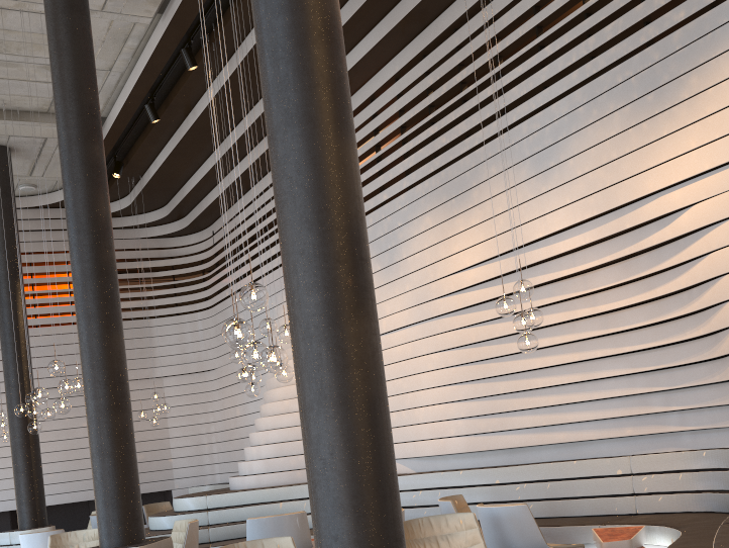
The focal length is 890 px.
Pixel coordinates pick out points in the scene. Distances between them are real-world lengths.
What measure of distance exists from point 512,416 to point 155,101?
6.58 meters

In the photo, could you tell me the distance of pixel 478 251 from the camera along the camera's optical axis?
28.2 feet

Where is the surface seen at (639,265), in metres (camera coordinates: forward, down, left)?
(7.04, -0.07, -2.17)

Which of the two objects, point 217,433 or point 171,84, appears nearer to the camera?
point 171,84

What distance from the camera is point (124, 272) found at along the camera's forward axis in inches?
804

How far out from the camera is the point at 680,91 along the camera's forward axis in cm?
644

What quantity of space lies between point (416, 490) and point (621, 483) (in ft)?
7.90

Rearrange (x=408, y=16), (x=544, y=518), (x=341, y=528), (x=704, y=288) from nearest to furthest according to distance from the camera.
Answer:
1. (x=341, y=528)
2. (x=704, y=288)
3. (x=544, y=518)
4. (x=408, y=16)

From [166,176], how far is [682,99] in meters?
9.41

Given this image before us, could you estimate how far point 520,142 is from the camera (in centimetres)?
801

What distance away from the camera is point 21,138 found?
12630 mm

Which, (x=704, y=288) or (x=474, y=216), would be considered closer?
(x=704, y=288)

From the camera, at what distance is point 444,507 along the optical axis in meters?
7.23

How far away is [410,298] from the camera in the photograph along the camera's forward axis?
967 centimetres

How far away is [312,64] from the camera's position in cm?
378

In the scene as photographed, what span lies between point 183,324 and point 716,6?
11.3 meters

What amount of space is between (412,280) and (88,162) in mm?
3552

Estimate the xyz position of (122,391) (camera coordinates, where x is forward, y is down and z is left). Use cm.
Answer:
(748, 99, 204)

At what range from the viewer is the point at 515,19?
822cm

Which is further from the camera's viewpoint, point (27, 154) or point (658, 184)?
point (27, 154)

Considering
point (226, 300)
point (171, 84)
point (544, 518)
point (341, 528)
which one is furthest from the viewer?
point (226, 300)

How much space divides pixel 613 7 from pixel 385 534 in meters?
5.03

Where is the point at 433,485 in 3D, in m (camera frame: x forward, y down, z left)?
(9.24, 2.24, -0.73)
